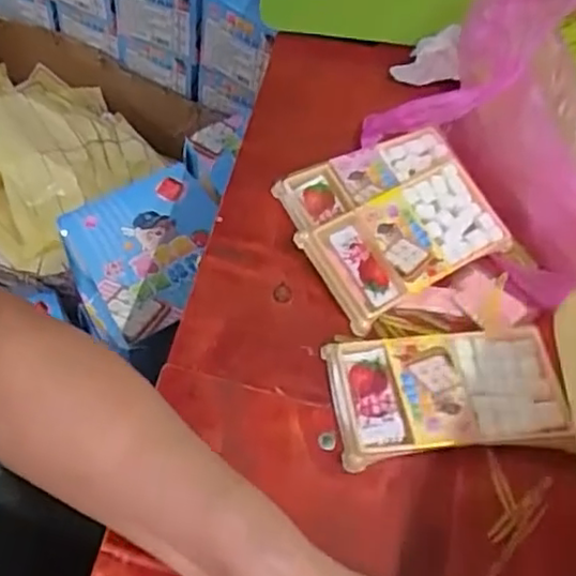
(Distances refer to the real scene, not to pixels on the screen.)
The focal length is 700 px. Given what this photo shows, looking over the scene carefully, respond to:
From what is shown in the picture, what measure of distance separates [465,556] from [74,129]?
0.963 meters

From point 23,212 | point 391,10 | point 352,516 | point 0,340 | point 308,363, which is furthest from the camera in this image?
point 23,212

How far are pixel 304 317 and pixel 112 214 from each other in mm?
276

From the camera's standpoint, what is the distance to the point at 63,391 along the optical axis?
0.320 meters

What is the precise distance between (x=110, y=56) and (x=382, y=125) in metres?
0.754

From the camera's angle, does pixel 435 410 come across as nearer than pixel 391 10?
Yes

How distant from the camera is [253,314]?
47.0 centimetres

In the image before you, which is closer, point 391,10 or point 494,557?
point 494,557

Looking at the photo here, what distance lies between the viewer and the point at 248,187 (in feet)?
1.748

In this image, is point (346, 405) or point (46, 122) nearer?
point (346, 405)

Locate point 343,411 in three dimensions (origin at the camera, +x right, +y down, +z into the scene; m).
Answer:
(0.031, 0.073, 0.436)

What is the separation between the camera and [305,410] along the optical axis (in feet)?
1.453

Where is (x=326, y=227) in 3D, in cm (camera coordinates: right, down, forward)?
(2.5, -4.2, 48.6)

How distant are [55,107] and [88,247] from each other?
2.086 ft

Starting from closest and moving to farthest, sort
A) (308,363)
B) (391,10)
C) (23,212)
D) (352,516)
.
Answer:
(352,516)
(308,363)
(391,10)
(23,212)

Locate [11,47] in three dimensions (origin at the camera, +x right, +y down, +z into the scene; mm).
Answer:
(-522, -454, 1228)

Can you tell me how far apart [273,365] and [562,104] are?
28.2cm

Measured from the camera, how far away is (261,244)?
0.502m

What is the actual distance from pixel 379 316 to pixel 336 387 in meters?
0.062

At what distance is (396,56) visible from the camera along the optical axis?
628mm

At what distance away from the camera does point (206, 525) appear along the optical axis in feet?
0.989

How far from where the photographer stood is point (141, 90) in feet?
3.814

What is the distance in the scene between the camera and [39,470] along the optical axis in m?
0.332
